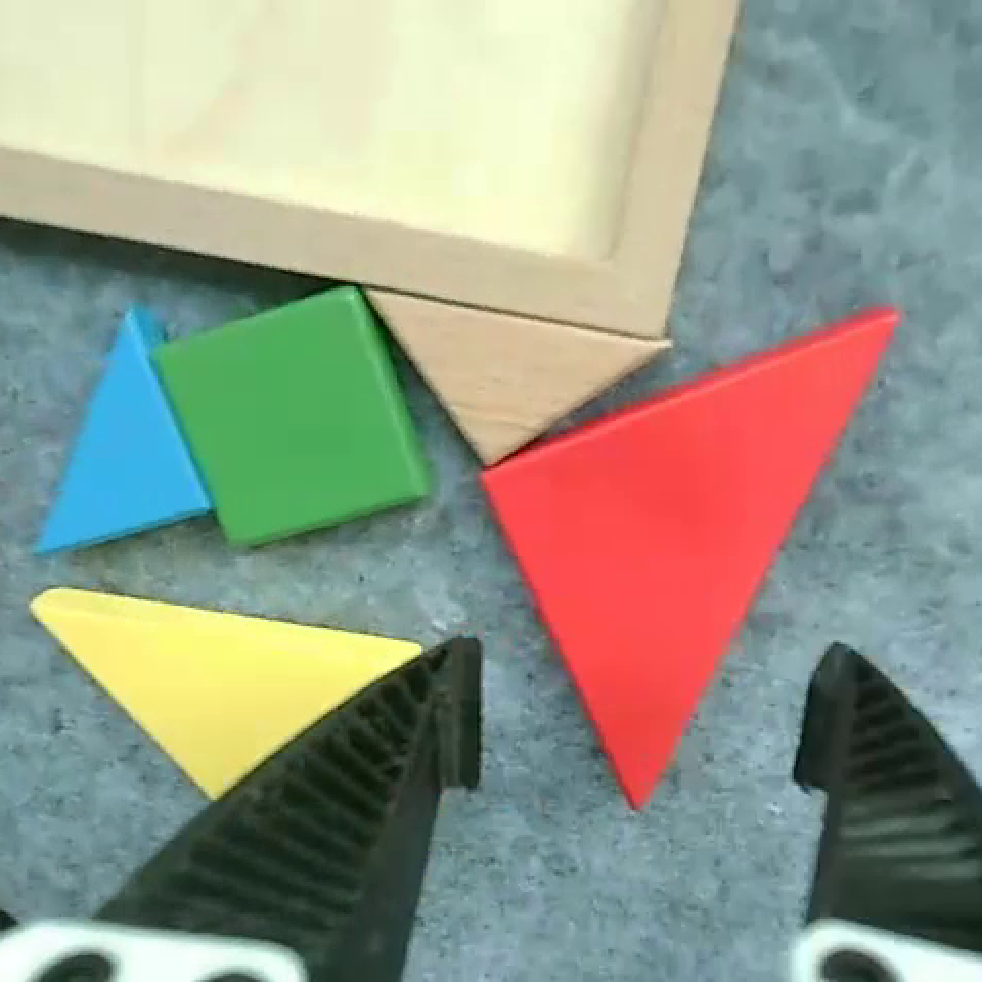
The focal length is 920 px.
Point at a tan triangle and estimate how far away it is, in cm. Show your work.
Position in the image: (516, 367)
Endpoints: (494, 460), (518, 317)
Span in the image = √((518 - 494)² + (460 - 317)²) = 145 px
Physical span ≈ 2.3 cm
Depth = focal length · physical span / span in the image = 920 · 2.3 / 145 = 14.6 cm
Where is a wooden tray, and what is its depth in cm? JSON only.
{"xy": [667, 164], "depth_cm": 12.8}
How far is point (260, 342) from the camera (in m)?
0.139
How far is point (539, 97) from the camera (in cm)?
12.8
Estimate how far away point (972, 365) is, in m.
0.140
